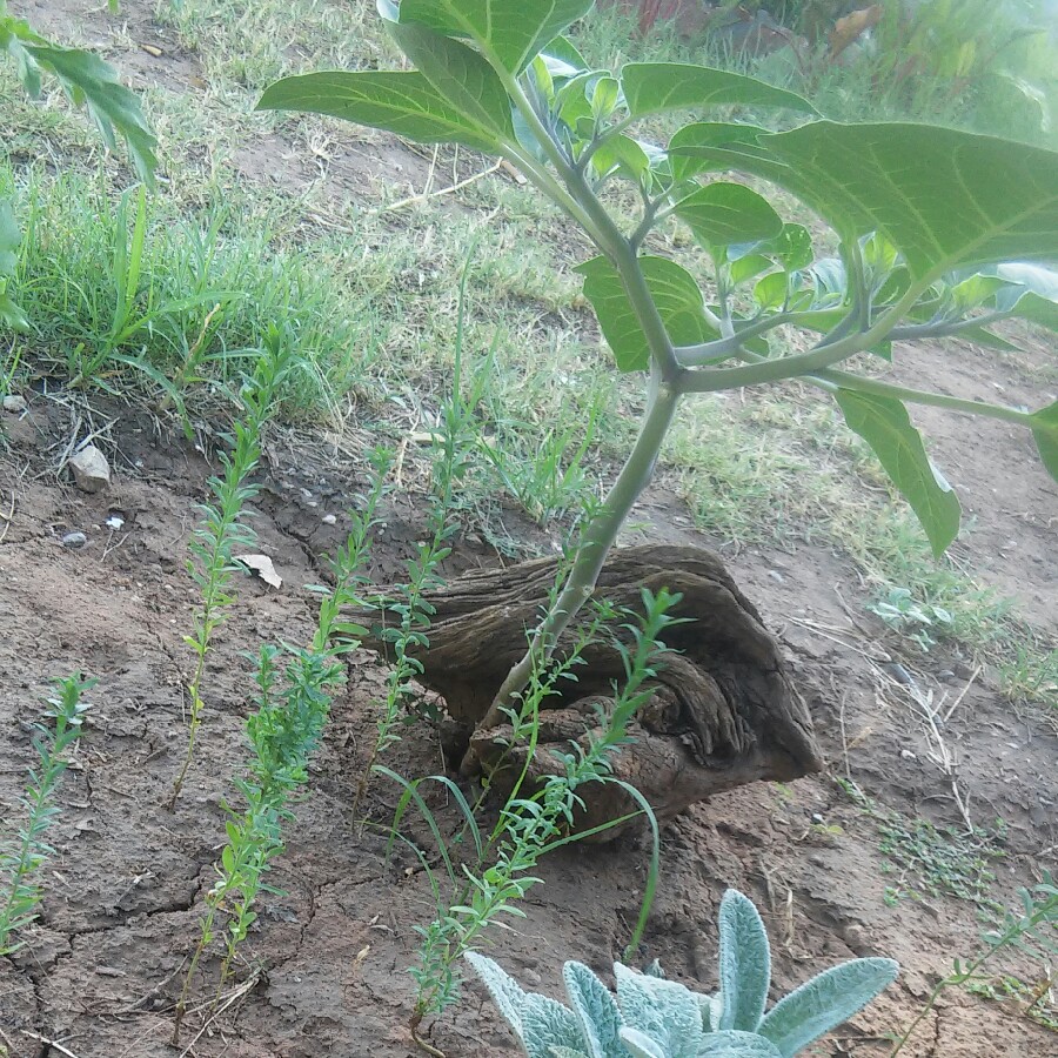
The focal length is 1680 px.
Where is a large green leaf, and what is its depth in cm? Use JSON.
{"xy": [380, 104], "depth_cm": 96.3}
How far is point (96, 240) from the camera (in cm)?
141.4
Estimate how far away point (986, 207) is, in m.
0.819
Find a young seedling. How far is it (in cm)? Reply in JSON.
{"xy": [281, 750], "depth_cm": 90.5}
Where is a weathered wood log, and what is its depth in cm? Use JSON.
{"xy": [688, 705], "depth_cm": 109.4}
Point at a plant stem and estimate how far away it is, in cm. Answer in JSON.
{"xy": [590, 548], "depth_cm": 102.8}
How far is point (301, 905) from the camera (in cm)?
100.3
